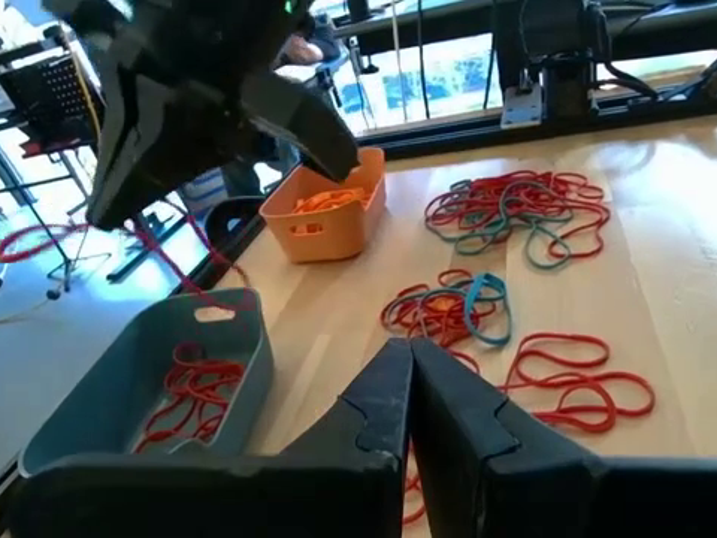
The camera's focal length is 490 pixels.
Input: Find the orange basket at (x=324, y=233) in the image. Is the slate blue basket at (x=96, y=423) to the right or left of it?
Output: Left
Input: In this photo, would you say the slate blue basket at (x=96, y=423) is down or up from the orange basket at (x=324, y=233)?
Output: Down
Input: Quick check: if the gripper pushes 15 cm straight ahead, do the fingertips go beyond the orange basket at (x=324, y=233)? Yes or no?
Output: No
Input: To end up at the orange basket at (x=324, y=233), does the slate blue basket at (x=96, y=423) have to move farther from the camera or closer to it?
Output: Farther
